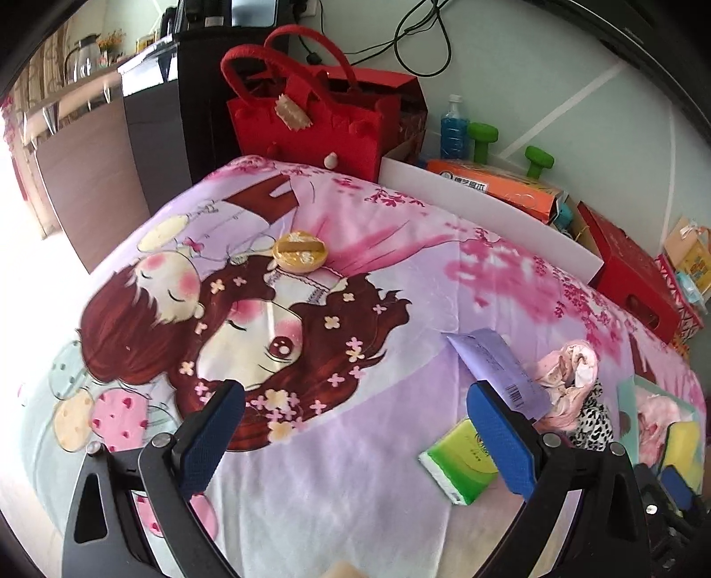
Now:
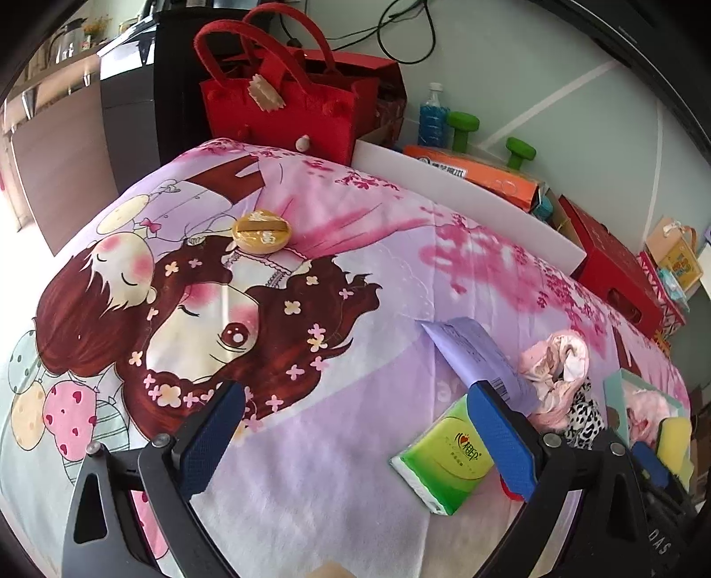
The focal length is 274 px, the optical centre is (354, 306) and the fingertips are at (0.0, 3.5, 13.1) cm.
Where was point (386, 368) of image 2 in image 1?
[416, 376]
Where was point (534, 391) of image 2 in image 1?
[547, 396]
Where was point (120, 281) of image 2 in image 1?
[167, 297]
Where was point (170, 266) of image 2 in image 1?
[216, 284]
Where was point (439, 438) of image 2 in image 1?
[461, 436]
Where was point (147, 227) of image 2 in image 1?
[190, 247]
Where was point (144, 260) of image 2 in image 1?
[189, 278]
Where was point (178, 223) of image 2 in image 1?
[220, 243]
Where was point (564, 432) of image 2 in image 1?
[574, 434]
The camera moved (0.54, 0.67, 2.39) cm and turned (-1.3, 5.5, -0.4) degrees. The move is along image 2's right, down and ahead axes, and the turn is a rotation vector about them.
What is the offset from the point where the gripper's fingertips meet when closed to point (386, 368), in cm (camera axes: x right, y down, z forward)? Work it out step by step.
Match in image 1: (416, 376)
Lens distortion: small
With the camera's turn undone = (416, 376) rotated by (1.3, -5.5, 0.4) degrees = (388, 369)
Shift in x = 388 - 386 = 2 px, too small to triangulate
Estimated depth ≈ 17.5 cm
Right of the camera ≈ 2.1 cm
Down from the camera ≈ 4.1 cm
Offset = (right, down, depth) - fingertips = (2.1, 4.1, 17.5) - (0.0, 3.5, 13.1) = (2.1, 0.6, 4.4) cm
Would closing now pinch that exact spot? no
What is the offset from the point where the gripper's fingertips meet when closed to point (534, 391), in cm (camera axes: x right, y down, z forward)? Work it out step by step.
Match in image 1: (547, 396)
Lens distortion: too large to triangulate
Estimated depth ≈ 15.7 cm
Right of the camera ≈ 12.8 cm
Down from the camera ≈ 6.0 cm
Offset = (right, down, depth) - fingertips = (12.8, 6.0, 15.7) - (0.0, 3.5, 13.1) = (12.8, 2.5, 2.6) cm
Would closing now pinch that exact spot? no
